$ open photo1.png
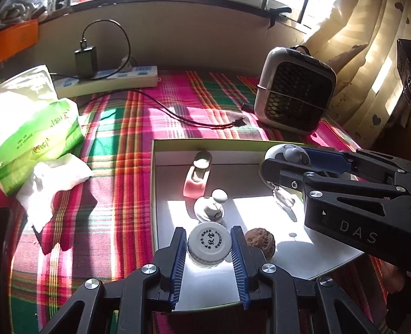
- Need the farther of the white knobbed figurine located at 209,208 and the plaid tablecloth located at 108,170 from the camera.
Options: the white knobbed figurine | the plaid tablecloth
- the plaid tablecloth
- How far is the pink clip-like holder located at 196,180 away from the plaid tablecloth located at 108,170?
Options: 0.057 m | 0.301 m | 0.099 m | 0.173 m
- 0.099 m
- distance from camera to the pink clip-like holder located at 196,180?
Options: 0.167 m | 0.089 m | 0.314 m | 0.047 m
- 0.167 m
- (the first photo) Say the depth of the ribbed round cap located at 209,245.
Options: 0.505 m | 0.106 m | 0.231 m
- 0.106 m
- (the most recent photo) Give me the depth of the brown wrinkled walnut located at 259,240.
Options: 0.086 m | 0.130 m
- 0.130 m
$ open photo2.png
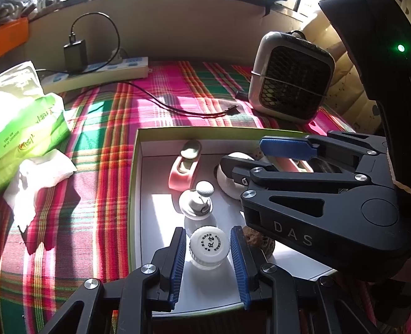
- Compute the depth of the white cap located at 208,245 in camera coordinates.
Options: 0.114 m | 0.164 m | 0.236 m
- 0.114 m
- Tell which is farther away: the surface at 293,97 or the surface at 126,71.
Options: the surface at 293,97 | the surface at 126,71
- the surface at 126,71
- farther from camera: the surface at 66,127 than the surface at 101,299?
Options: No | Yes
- Yes
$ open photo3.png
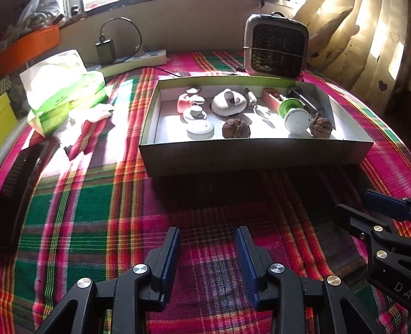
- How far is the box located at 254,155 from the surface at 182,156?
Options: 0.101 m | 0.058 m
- 0.058 m
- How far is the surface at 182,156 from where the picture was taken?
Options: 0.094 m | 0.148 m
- 0.148 m
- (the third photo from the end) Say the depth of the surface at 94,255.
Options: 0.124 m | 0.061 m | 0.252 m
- 0.124 m
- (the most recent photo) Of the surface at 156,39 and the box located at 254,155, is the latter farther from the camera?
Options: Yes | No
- No
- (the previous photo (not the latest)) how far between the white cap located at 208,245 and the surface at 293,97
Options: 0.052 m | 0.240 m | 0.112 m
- 0.240 m
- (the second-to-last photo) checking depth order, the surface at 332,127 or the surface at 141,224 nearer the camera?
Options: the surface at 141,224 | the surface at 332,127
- the surface at 141,224
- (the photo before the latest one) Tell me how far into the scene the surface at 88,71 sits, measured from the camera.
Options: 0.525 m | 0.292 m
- 0.292 m
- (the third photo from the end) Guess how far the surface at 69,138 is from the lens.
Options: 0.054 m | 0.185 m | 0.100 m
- 0.185 m
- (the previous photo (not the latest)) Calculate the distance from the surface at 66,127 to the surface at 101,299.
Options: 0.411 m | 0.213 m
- 0.213 m
